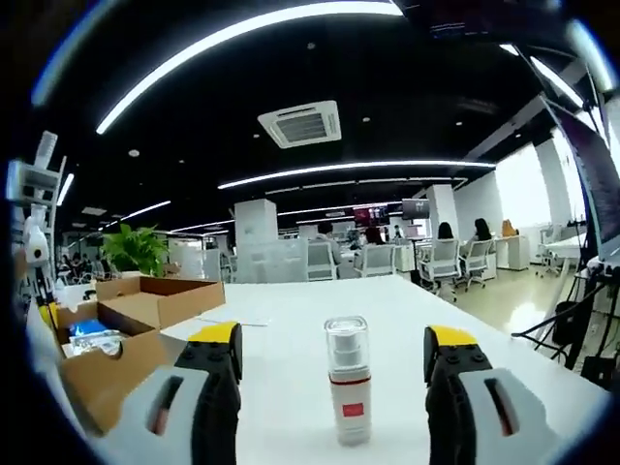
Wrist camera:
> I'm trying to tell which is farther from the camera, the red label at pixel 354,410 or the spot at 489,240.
spot at 489,240
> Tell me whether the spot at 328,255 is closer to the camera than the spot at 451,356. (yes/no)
No
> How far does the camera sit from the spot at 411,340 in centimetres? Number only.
29.7
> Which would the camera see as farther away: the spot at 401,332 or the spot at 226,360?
spot at 401,332
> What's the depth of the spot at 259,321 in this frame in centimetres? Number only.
46.5
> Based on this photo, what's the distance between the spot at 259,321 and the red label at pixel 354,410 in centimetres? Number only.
41.6
